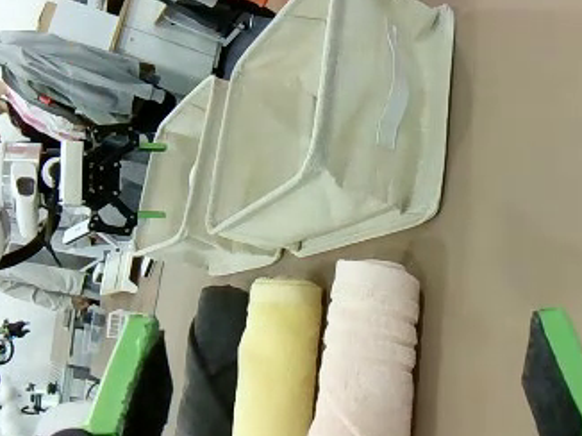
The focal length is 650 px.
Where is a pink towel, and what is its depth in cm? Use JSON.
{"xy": [361, 427], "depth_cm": 46.3}
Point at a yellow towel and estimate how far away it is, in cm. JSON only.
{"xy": [284, 308], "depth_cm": 63.9}
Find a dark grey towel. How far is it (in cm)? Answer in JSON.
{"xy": [222, 311], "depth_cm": 79.1}
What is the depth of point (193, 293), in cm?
104.9
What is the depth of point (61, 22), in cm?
426.3
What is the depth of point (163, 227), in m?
0.98
